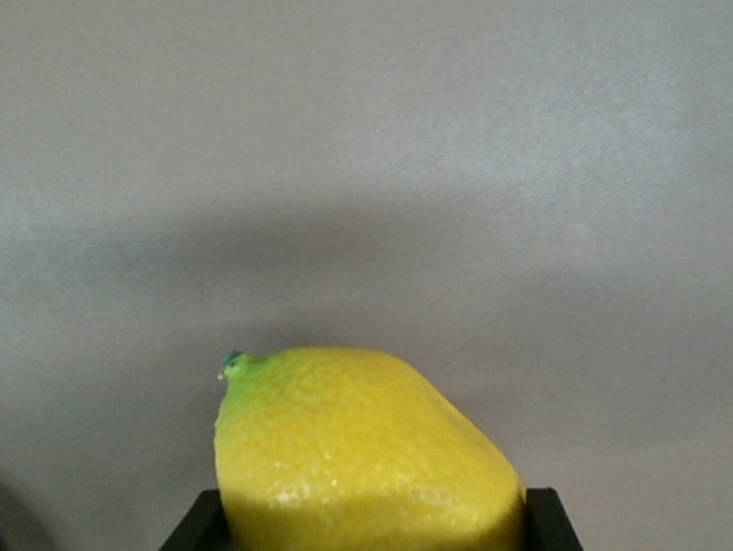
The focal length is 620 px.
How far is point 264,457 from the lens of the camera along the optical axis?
13.4 cm

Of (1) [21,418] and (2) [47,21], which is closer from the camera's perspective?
(2) [47,21]

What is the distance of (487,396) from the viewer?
0.851 ft

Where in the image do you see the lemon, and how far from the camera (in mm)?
(367, 497), 125 mm

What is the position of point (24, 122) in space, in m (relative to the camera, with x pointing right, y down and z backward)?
(-0.139, -0.062, -0.264)

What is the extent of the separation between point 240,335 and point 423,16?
150 millimetres

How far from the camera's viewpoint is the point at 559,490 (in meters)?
0.26

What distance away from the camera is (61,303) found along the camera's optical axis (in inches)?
10.73

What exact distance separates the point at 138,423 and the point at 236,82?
15.0 centimetres

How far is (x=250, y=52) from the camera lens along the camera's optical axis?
0.826ft

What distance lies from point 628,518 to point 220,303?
19.9cm

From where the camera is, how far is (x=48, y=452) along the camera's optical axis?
281mm

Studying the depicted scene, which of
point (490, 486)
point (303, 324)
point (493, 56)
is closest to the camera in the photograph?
point (490, 486)

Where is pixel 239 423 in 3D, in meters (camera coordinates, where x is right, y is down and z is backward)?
(-0.029, 0.034, -0.144)

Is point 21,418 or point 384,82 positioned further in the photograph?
point 21,418

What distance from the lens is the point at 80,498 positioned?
0.28 meters

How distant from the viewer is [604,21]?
23.6 cm

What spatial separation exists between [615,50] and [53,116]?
0.23 m
